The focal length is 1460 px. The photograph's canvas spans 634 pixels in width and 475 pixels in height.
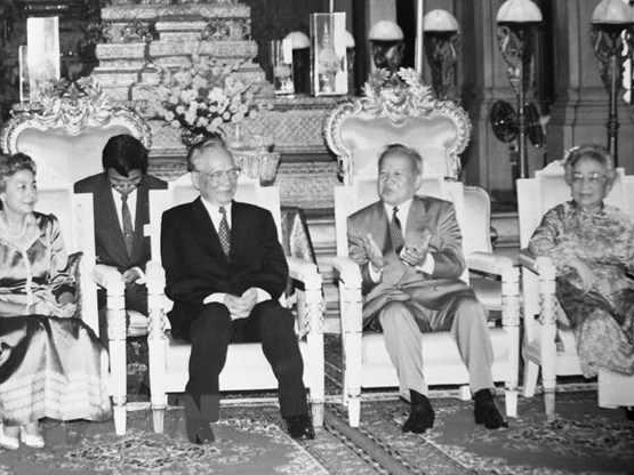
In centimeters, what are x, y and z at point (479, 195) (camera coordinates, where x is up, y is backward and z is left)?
(19, -679, -76)

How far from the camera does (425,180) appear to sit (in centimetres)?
669

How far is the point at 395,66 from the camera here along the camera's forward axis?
502 inches

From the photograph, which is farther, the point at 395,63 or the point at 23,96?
the point at 395,63

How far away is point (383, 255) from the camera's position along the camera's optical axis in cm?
630

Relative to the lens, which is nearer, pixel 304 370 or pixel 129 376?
pixel 304 370

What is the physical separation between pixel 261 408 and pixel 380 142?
1.62 meters

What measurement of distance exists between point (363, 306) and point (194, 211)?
2.70 feet

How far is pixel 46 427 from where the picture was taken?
594cm

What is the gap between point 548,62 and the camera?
15.8 meters

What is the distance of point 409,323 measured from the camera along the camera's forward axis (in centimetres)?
584

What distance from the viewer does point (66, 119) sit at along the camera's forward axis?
725cm

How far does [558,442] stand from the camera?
5625mm

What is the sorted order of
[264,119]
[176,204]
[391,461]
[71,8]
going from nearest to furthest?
[391,461] → [176,204] → [264,119] → [71,8]

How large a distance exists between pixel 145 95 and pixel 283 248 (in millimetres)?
2751

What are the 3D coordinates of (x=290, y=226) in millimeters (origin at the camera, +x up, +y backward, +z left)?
(51, -6879, 124)

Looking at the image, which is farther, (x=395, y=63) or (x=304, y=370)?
(x=395, y=63)

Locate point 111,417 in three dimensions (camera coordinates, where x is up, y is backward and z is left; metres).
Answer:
(-0.72, -5.86, 0.83)

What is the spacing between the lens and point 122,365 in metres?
5.87

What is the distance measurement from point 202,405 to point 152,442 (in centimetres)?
26

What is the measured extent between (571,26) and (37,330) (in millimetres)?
7205

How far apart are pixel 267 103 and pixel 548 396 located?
2.95 meters

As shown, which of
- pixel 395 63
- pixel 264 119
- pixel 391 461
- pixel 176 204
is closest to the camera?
pixel 391 461
